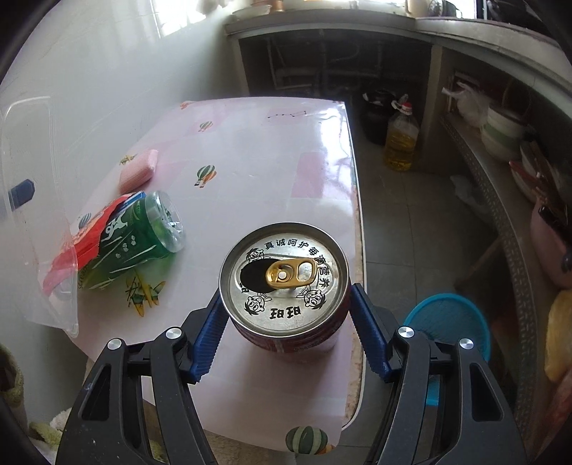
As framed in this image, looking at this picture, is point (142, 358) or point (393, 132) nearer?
point (142, 358)

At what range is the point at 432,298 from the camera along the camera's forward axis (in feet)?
1.294

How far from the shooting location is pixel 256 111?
0.434 metres

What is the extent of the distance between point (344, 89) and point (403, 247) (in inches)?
42.89

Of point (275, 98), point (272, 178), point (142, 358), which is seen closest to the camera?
point (142, 358)

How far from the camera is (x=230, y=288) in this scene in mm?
94

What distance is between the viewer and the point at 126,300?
0.610 ft

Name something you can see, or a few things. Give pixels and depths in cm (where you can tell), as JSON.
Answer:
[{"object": "red drink can", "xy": [284, 286], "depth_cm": 8.9}, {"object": "red snack packet", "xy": [89, 240]}, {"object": "blue basket", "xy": [450, 322], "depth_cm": 42.4}, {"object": "pink table", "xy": [272, 172], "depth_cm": 28.3}, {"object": "green can", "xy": [139, 240], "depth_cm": 16.9}, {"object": "pink sponge", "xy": [138, 172], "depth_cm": 30.3}]

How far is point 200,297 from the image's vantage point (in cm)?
18.5

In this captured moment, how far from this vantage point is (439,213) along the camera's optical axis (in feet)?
2.579

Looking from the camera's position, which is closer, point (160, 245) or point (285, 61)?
point (160, 245)

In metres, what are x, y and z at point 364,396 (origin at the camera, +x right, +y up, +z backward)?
(0.195, -0.436, -0.458)

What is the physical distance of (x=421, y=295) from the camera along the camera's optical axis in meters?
0.602

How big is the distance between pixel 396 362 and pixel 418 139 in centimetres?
113.3

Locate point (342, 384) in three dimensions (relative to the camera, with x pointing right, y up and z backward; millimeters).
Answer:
(36, -108, -130)

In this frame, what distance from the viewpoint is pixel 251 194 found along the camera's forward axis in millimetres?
260

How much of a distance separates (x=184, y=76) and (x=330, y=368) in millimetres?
967

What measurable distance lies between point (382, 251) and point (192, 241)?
2.126 feet
